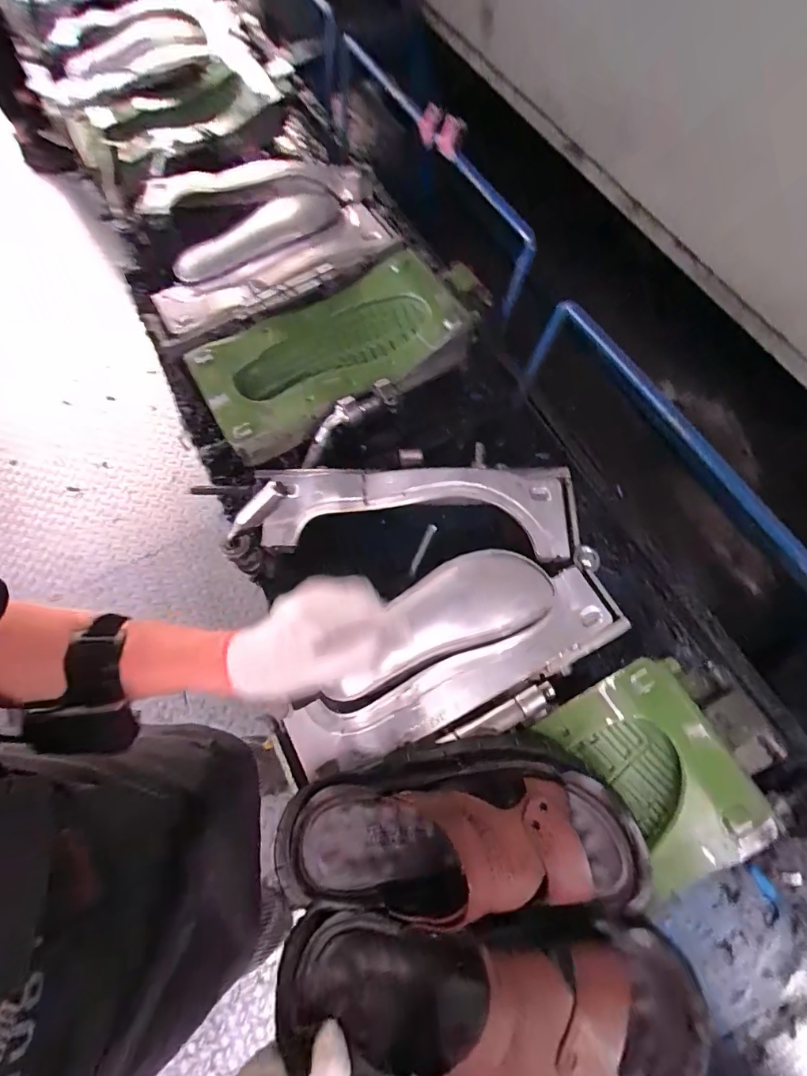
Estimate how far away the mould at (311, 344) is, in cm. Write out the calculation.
Edges: (213, 415), (454, 294)
Actual span ≈ 35.8 cm
Apparent span = √((454 − 213)² + (415 − 294)²) = 270 px
Focal length ≈ 480 px
Distance from the camera = focal length × actual span / apparent span = 480 × 35.8 / 270 = 63.6 cm
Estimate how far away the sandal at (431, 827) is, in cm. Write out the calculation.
Edges: (274, 854), (633, 818)
Actual span ≈ 28.5 cm
Apparent span = √((633 − 274)² + (854 − 818)²) = 361 px
Distance from the camera = focal length × actual span / apparent span = 480 × 28.5 / 361 = 37.9 cm
